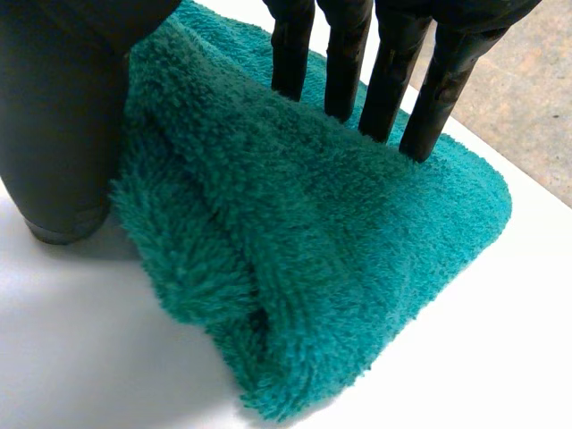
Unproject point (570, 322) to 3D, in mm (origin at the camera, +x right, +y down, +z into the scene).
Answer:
(169, 65, 205)

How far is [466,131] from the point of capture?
0.686 m

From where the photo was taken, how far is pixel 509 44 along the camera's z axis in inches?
26.19

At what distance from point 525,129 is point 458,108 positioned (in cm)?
14.3

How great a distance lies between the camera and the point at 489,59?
2.279 ft

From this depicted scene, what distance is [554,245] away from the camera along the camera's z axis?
1.067 feet

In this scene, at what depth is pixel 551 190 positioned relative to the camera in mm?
599

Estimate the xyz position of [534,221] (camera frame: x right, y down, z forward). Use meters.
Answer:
(0.260, 0.010, 0.361)

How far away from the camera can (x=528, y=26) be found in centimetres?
64.2

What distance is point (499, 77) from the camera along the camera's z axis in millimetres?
678

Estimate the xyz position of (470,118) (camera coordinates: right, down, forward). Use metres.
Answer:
(0.386, -0.191, 0.718)

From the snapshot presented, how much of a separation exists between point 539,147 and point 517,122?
6.1cm

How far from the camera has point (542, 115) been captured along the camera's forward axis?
61.7 cm

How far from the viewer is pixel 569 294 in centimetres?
24.0
